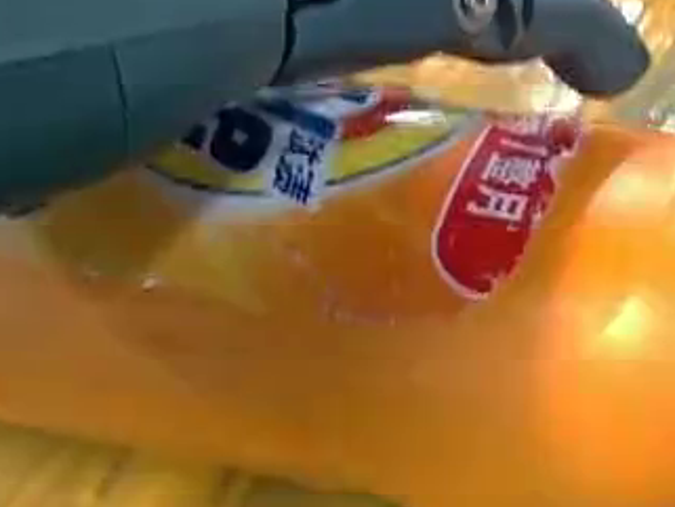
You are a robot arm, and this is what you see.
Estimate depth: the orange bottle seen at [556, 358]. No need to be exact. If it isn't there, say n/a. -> 13 cm
